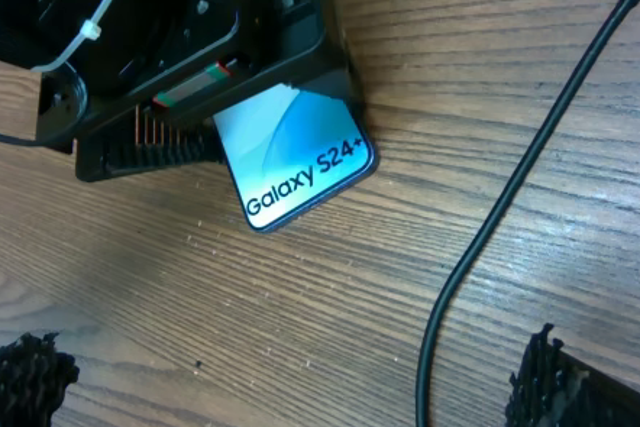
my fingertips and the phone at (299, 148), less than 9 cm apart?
no
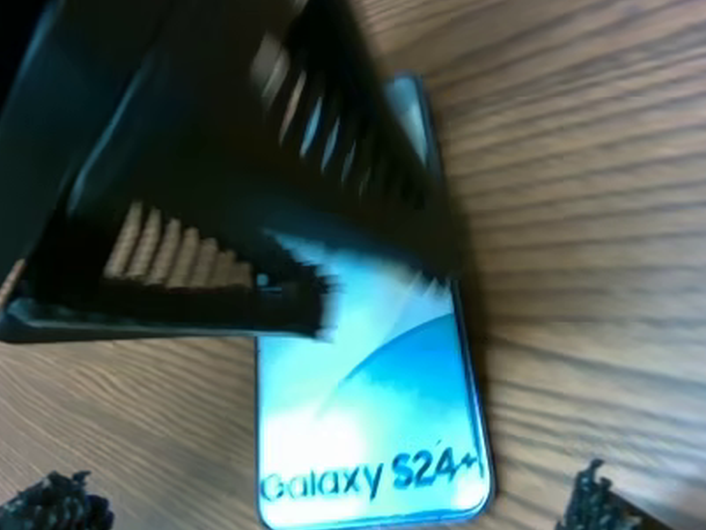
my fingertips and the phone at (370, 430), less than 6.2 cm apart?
no
